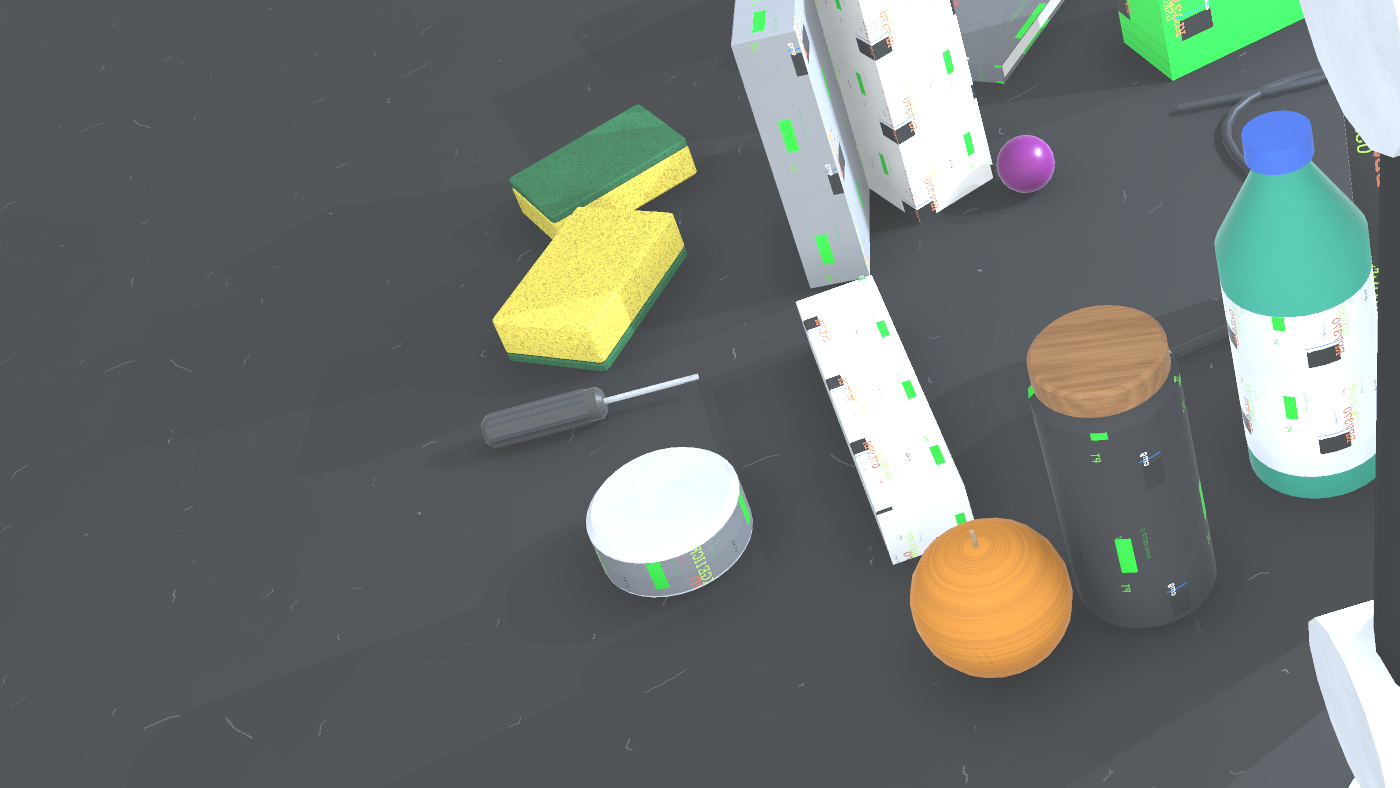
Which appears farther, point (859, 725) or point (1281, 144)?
point (859, 725)

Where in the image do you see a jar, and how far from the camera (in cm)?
[1122, 465], 90.7 cm

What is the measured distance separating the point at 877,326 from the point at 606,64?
46.2 cm

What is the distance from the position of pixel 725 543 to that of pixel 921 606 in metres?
0.149

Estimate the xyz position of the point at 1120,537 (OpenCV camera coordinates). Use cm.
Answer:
(19.0, 6.5, 93.6)

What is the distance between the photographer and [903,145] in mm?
1234

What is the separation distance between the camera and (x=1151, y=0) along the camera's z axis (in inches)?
50.30

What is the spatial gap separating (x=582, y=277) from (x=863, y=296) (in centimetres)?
19.3

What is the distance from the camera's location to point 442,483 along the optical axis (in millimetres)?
1215

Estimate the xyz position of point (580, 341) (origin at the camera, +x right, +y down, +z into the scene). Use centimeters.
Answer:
(-7.1, -3.1, 123.9)

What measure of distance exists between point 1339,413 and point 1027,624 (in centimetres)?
18.2

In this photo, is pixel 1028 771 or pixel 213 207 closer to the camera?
pixel 1028 771

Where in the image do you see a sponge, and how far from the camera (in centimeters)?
(591,288), 125.9 centimeters

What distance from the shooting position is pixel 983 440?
1.110 m

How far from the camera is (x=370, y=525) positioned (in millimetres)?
1206

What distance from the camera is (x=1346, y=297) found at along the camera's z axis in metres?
0.935

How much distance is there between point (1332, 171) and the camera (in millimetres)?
1193

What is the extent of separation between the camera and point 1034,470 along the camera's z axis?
1.082 m

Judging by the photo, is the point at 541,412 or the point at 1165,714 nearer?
the point at 1165,714
